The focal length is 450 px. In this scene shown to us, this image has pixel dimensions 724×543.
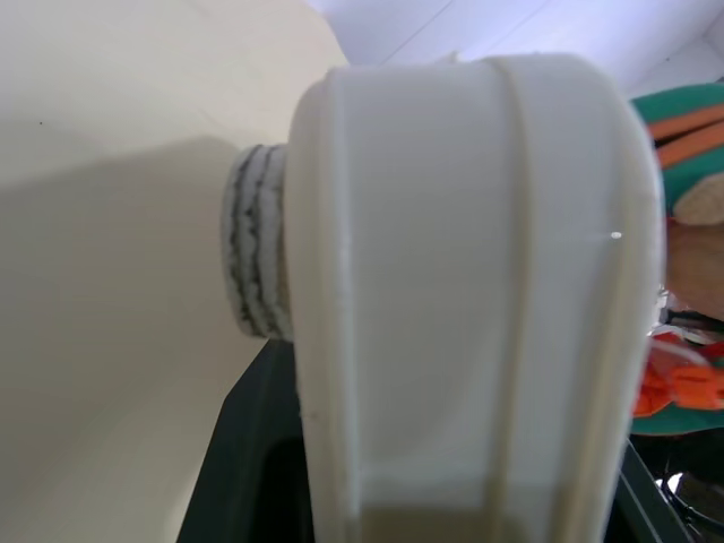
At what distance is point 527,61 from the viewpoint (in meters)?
0.057

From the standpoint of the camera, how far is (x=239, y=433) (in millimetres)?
63

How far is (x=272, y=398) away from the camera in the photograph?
65mm

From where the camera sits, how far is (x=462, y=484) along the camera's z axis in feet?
0.193

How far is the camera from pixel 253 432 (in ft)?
0.203

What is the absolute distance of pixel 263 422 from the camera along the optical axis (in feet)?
0.206
